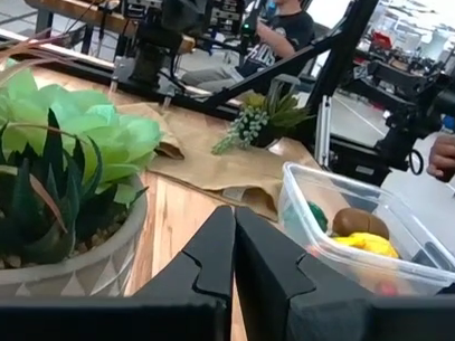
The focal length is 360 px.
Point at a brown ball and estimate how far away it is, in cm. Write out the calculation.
Position in the image: (353, 220)
Endpoints: (333, 221), (385, 224)
Size in the image = √((385 - 333)² + (224 - 221)²) = 52 px
Actual size ≈ 6.2 cm
Distance from the camera = focal length · actual size / size in the image = 360 · 6.2 / 52 = 42.9 cm
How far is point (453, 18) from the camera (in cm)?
424.4
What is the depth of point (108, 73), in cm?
75.5
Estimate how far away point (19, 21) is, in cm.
380.3
